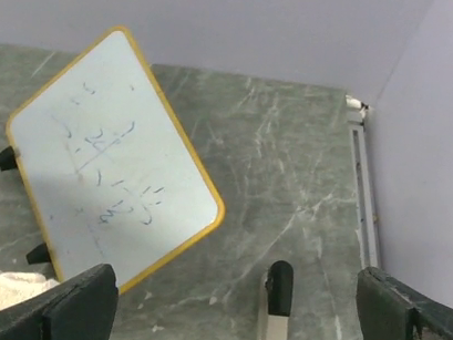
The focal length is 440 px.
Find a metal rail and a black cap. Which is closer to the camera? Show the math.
Metal rail: at (367, 202), depth ≈ 64.9 cm
Black cap: at (279, 288), depth ≈ 49.5 cm
Depths: 49.5 < 64.9
Answer: black cap
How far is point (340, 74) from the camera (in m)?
0.71
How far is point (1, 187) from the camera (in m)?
0.56
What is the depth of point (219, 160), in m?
0.63
